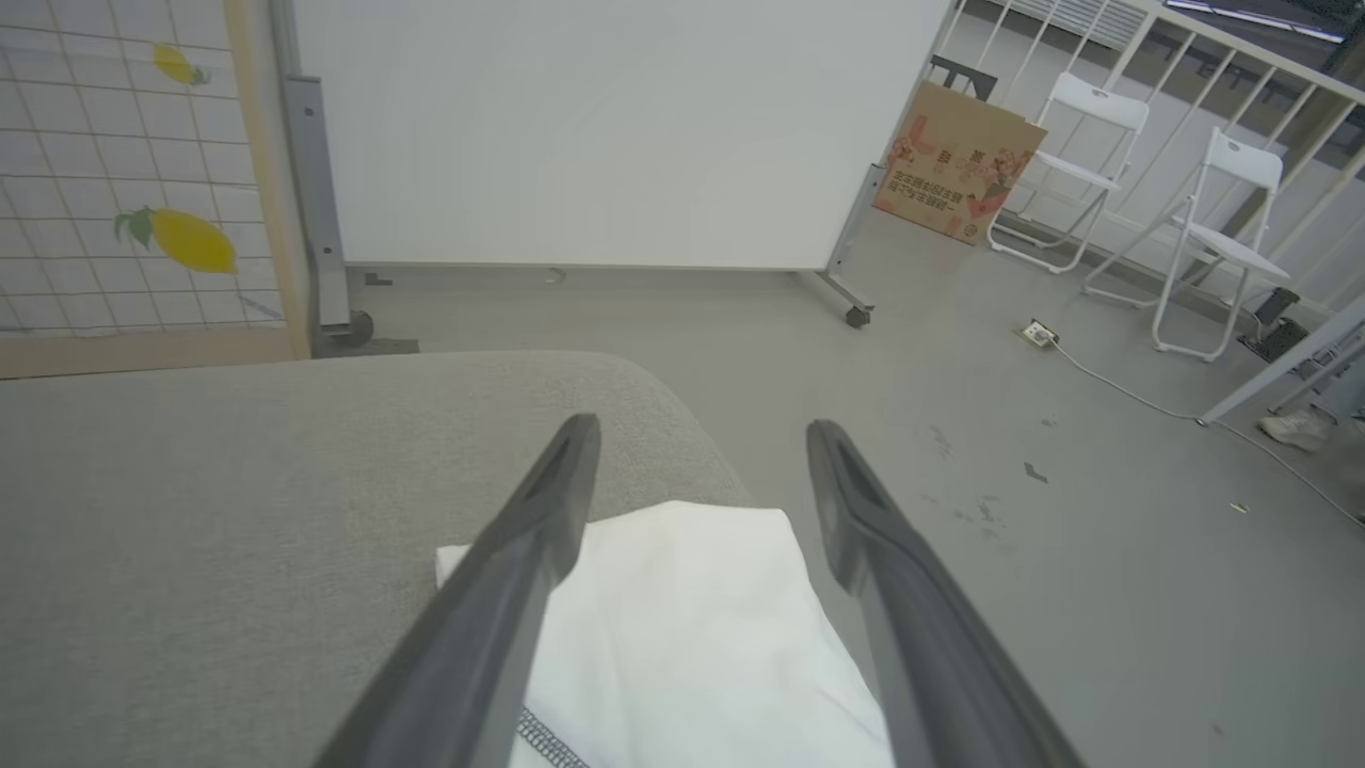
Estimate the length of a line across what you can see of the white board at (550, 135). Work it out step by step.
Actual span ≈ 110.7 cm
Edges: (328, 135), (890, 135)
Apparent span = 890 - 328 = 562 px
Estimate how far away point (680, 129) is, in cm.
99.0
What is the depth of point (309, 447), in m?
0.28
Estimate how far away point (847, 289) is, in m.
1.37
